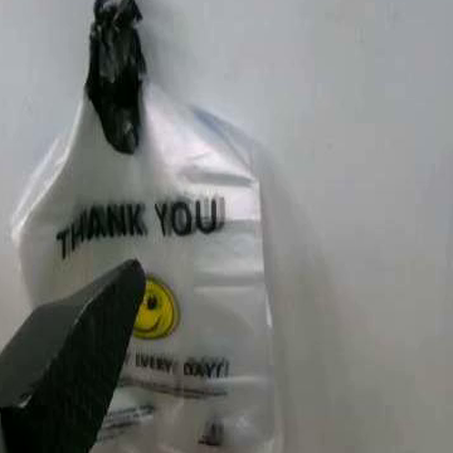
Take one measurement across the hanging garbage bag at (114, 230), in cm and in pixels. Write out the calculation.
Real size ≈ 26.7 cm
Edge pixels: (14, 239), (260, 217)
Size in the image = sqrt((260 - 14)^2 + (239 - 217)^2) = 247 px
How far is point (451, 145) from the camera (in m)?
0.483
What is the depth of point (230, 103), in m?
0.489
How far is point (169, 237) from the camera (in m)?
0.479
